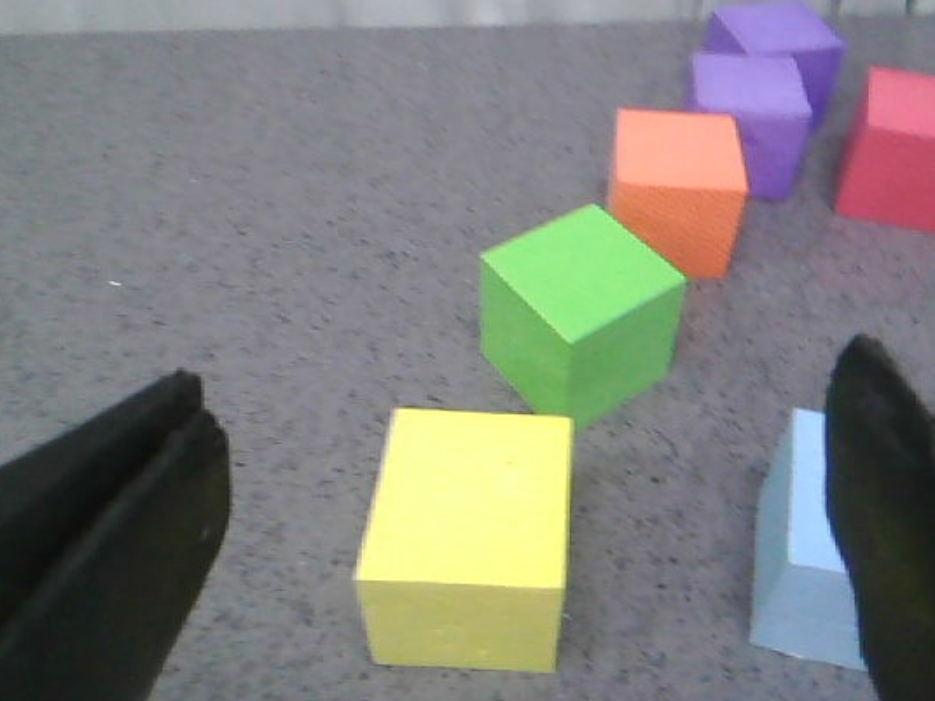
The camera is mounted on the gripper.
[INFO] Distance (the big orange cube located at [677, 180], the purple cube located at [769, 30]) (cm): 16.5
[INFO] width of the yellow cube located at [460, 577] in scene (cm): 6.0
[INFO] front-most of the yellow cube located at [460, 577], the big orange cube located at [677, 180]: yellow cube
